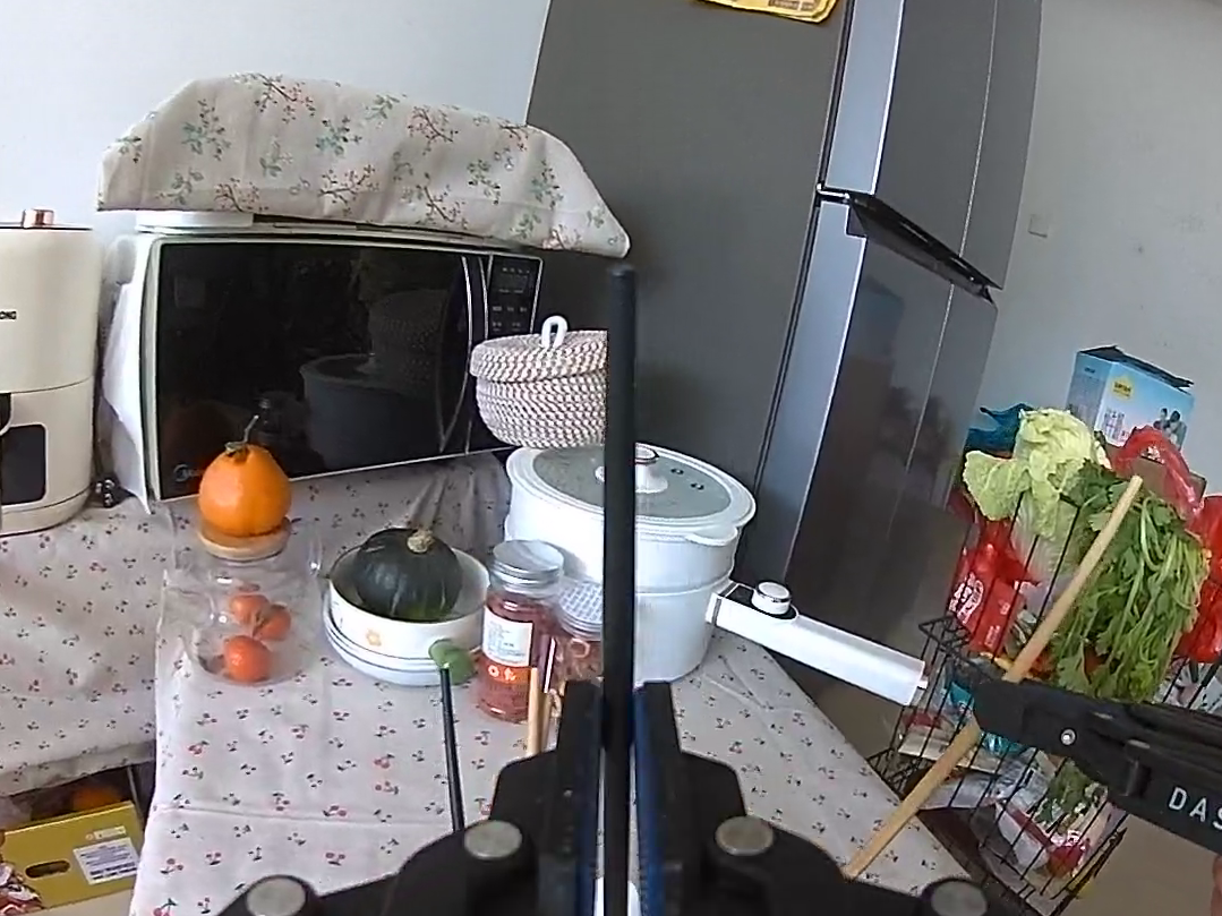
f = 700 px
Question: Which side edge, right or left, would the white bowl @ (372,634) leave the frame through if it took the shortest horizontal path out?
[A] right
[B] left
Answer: B

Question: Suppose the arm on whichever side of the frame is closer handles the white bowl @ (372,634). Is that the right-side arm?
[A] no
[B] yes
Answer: A

